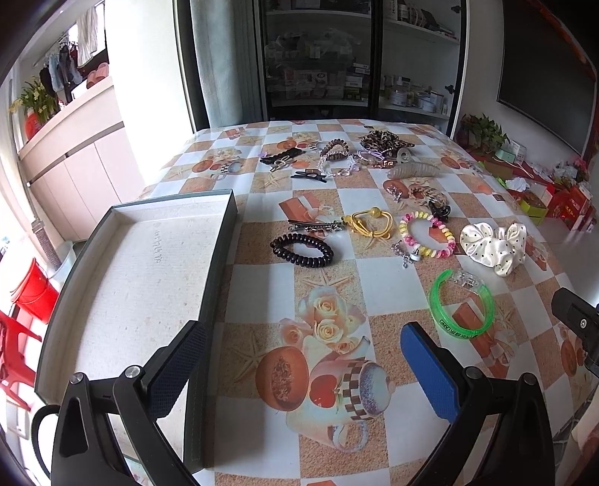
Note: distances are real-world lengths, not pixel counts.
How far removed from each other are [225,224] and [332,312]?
14.0 centimetres

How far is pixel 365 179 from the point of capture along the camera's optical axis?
0.35m

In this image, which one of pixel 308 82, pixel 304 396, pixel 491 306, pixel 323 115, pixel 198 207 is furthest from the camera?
pixel 323 115

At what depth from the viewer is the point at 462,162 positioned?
39.6 cm

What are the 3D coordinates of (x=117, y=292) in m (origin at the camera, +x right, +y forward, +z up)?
(-0.207, 0.200, -0.053)

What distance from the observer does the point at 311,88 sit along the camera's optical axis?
86.9 cm

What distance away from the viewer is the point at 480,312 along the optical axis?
0.18m

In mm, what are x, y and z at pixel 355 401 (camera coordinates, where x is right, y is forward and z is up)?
(41, 139, -116)

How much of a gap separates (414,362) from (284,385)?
0.11 metres

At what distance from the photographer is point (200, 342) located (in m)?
0.10

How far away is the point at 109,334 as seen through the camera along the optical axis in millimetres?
165

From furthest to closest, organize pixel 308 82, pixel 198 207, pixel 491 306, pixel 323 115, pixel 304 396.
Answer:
pixel 323 115 > pixel 308 82 > pixel 198 207 > pixel 491 306 > pixel 304 396

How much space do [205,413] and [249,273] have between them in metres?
0.14

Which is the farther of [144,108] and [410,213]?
[144,108]

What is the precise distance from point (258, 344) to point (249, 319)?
25 mm

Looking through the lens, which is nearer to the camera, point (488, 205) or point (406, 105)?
point (488, 205)

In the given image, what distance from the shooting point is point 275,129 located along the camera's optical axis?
53.6 centimetres

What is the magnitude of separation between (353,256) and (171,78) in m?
0.71

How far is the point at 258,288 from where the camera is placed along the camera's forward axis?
8.48 inches

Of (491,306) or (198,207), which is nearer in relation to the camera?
(491,306)

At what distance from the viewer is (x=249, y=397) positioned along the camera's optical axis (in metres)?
0.14

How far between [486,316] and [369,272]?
0.14 metres

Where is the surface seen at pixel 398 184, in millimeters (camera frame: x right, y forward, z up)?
(157, 339, 95)
